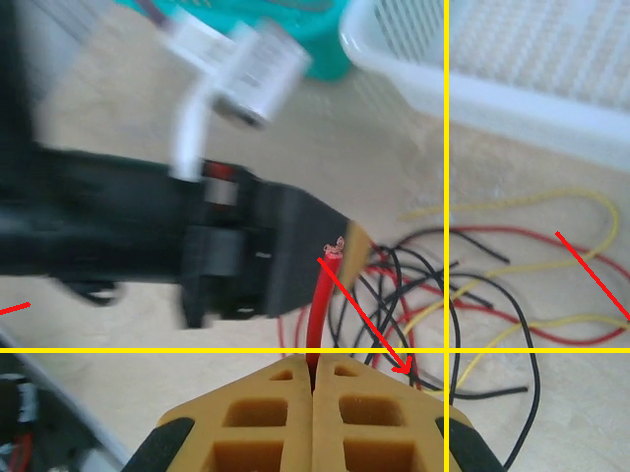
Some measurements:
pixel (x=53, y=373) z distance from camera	38.6 centimeters.
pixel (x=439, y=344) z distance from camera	28.7 centimeters.
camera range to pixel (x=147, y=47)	49.0 centimeters.
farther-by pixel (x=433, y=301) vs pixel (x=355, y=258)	11.0 centimeters.
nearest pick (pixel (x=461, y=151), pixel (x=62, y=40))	Pixel (x=461, y=151).
